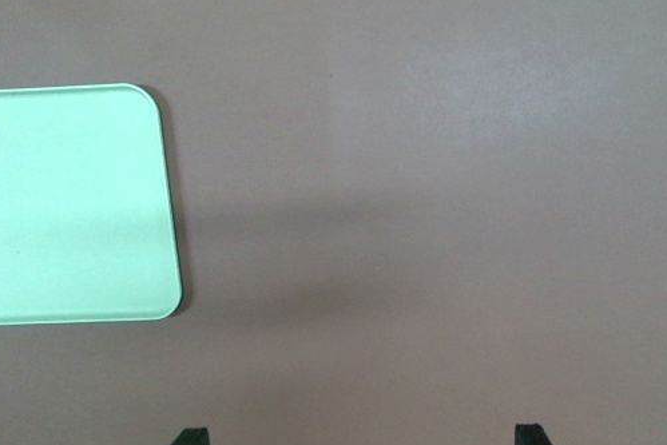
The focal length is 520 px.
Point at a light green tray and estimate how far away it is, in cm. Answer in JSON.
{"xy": [71, 230], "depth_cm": 58.8}
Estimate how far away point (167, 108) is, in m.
0.565
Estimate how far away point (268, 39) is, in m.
0.548
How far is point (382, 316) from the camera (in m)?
0.603
